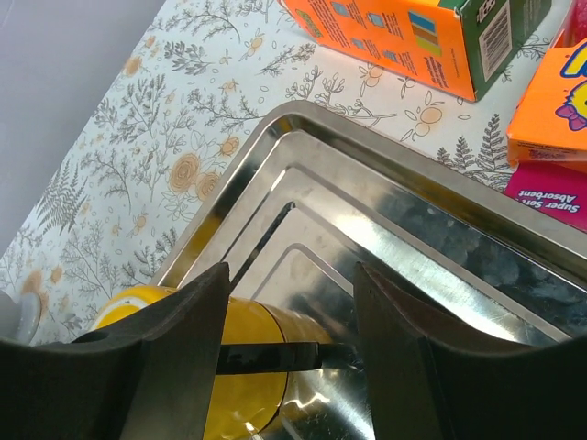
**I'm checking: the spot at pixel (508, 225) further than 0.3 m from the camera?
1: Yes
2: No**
2

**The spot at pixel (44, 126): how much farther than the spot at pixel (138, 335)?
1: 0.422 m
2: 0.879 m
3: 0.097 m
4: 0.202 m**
1

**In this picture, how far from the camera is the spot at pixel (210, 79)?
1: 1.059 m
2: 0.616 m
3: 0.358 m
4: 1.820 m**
3

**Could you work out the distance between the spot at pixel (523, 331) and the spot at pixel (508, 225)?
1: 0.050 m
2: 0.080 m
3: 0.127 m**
1

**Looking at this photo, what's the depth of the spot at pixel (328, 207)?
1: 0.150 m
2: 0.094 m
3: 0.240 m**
3

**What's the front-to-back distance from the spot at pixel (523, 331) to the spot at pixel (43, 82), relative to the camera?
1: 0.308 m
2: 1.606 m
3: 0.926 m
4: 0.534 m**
1

